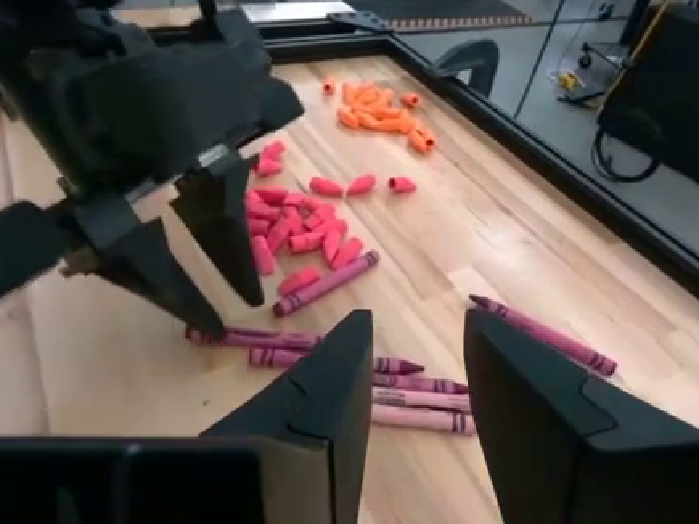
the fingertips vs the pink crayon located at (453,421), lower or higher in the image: higher
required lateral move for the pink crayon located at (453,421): right
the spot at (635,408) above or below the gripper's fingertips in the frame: below
